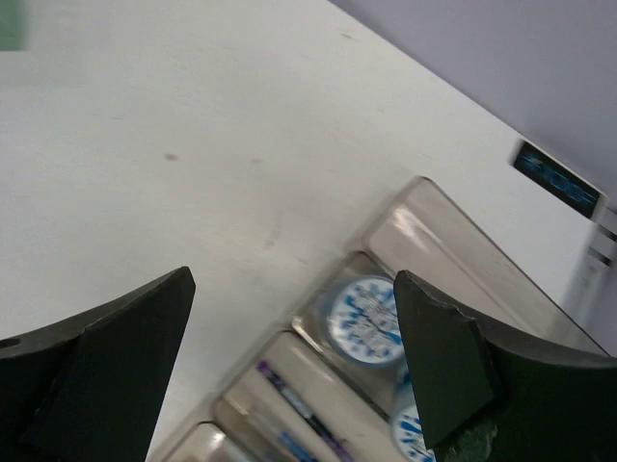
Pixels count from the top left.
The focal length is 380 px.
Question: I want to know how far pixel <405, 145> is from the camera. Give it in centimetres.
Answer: 36

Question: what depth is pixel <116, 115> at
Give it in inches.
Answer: 13

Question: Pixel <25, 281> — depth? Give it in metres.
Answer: 0.30

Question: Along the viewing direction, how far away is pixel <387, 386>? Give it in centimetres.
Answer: 33

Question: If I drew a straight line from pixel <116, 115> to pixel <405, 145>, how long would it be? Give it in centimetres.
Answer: 27

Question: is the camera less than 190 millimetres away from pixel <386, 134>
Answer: no

